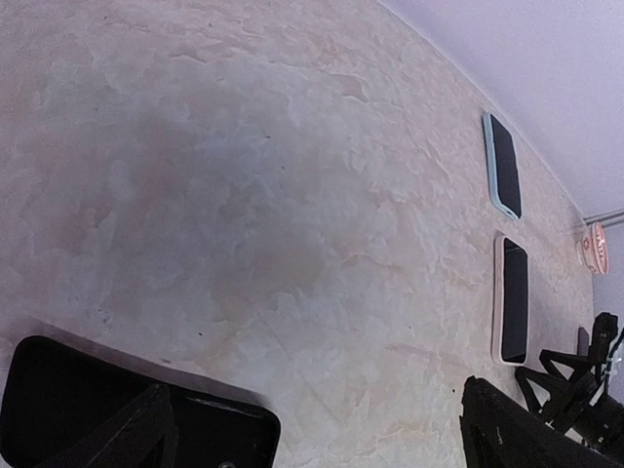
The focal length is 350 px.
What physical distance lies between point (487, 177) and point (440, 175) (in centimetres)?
10.9

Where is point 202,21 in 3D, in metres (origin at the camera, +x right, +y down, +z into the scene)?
(-0.087, -0.167, 0.226)

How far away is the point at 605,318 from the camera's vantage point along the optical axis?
0.853 ft

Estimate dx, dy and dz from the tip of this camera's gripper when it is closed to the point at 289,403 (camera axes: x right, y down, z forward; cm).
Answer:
(-1.6, 5.4, 10.3)

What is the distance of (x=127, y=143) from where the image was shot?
0.588 feet

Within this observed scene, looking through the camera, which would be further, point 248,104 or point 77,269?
point 248,104

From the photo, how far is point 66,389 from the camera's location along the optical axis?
129 mm

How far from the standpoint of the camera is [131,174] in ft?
0.583

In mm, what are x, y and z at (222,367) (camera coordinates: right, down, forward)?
(-51, 75, 182)

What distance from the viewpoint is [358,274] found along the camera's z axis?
0.817 ft

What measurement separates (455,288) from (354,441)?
0.568 feet

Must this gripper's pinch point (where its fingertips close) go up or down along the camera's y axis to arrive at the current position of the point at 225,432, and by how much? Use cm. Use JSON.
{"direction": "down", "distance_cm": 6.0}

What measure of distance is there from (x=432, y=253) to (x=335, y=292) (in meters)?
0.116

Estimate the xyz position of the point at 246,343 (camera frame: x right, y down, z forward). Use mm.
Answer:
(-39, 64, 193)

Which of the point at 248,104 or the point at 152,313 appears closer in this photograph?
the point at 152,313

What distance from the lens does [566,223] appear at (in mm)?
583

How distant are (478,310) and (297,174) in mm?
235

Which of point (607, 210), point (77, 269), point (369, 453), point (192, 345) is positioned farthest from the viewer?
point (607, 210)

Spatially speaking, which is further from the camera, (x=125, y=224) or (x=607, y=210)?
(x=607, y=210)

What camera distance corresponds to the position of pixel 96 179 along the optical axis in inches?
6.52

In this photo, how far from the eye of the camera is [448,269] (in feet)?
1.012

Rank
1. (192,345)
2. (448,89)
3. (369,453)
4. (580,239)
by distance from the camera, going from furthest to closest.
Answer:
(580,239)
(448,89)
(369,453)
(192,345)

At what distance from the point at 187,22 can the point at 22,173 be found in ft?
0.536

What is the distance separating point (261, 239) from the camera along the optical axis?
21.4 cm

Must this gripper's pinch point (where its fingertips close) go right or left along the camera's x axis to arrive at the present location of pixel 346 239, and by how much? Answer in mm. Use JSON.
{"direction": "right", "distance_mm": 23}

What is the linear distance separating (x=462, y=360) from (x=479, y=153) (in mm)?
260

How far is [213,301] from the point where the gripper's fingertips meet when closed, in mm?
111
